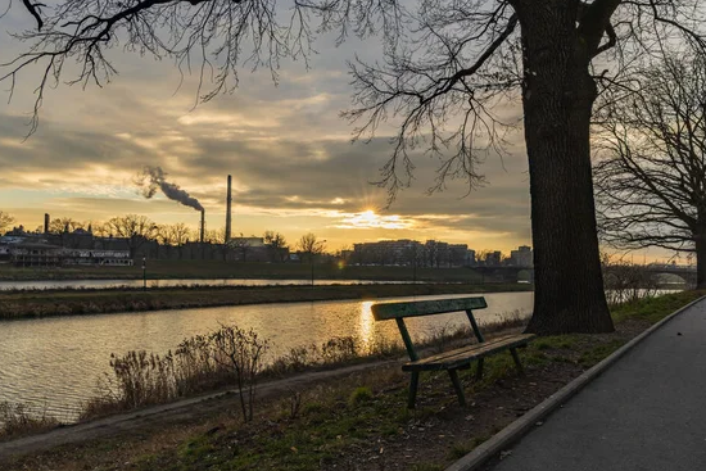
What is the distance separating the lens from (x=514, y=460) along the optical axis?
4.51 metres

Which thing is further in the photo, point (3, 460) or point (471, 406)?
point (3, 460)

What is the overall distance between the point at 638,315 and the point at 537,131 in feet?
25.7

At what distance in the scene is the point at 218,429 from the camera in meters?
6.96

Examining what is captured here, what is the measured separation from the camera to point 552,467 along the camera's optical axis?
4.36 metres

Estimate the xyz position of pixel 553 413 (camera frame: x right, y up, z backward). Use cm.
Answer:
(197, -175, -584)

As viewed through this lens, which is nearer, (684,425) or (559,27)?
(684,425)

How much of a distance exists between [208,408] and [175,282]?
62.7m

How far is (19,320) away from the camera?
33.2 metres

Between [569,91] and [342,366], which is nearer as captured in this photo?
[569,91]

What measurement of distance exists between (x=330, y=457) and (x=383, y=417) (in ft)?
3.98

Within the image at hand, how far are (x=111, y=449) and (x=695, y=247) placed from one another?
99.9 feet

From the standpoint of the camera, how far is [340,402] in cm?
678

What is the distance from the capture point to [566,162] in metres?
10.5

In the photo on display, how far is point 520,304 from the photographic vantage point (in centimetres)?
4785

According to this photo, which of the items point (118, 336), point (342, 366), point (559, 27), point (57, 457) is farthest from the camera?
point (118, 336)

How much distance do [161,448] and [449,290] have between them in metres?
70.7

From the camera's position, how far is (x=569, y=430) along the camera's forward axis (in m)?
5.28

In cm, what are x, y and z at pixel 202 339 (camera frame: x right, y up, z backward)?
(-388, -268, -1521)

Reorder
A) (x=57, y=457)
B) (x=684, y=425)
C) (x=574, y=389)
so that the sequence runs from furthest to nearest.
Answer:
(x=57, y=457) → (x=574, y=389) → (x=684, y=425)

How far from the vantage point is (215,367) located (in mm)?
14355

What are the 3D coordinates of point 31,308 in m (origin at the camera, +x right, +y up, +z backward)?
(-19.47, -4.43, -35.66)

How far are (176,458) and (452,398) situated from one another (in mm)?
2802
